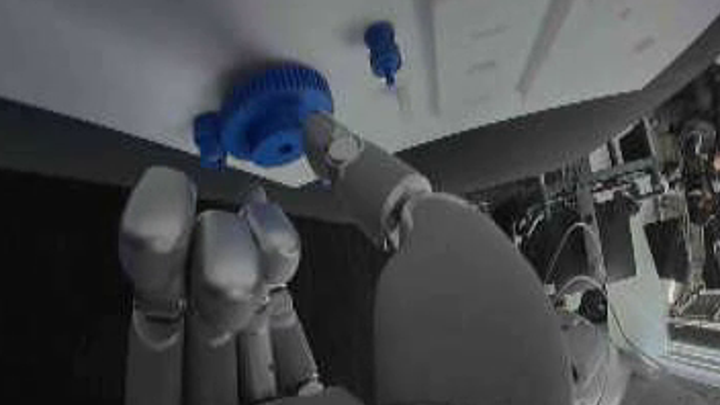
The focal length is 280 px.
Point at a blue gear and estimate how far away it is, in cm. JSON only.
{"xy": [260, 121], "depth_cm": 12.8}
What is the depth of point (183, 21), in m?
0.082
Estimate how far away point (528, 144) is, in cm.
30.2
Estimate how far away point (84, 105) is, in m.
0.099
